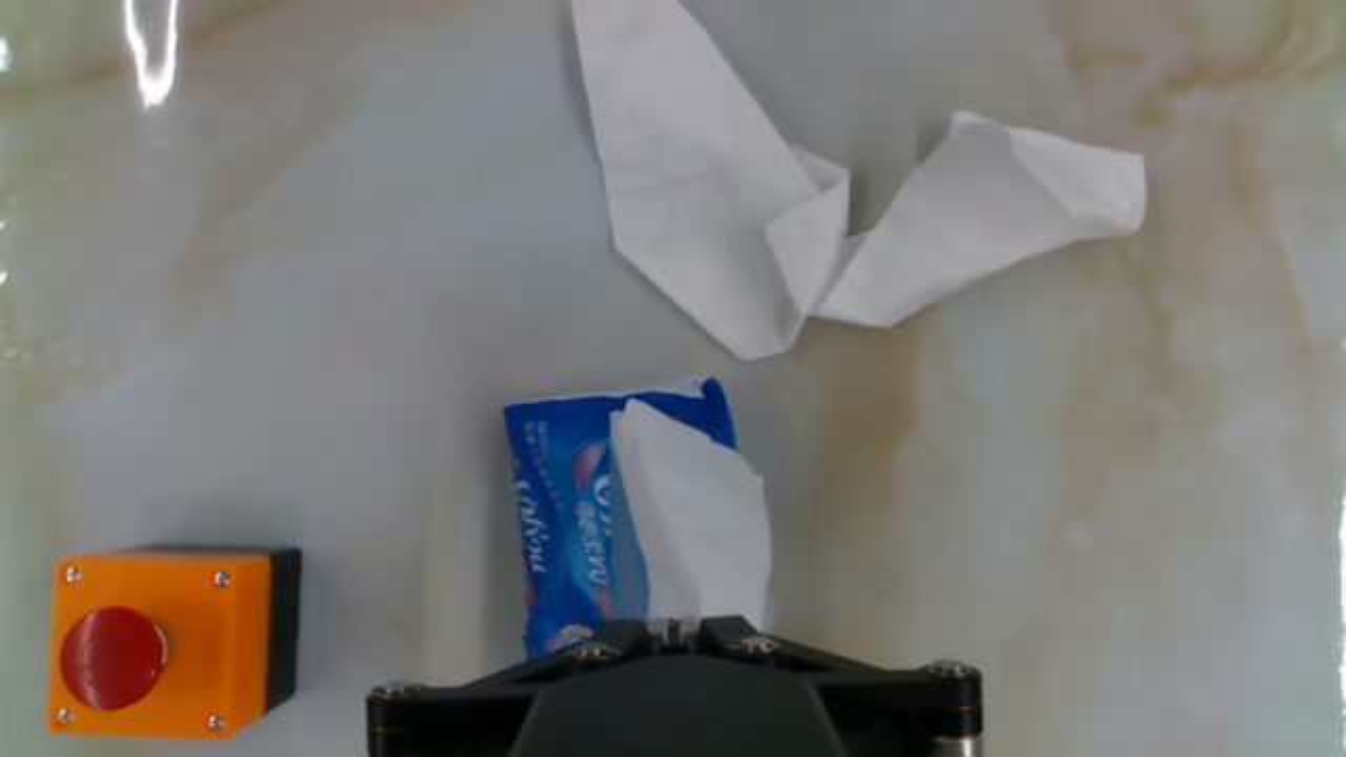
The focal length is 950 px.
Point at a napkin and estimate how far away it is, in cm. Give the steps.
Position in the image: (695, 486)
Endpoints: (636, 526), (763, 499)
Apparent span = √((763 - 636)² + (526 - 499)²) = 130 px
Actual span ≈ 5.2 cm
Distance from the camera = focal length · actual span / apparent span = 950 · 5.2 / 130 = 38.0 cm
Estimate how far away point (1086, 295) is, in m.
0.446
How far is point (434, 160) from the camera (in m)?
0.461
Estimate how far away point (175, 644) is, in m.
0.390
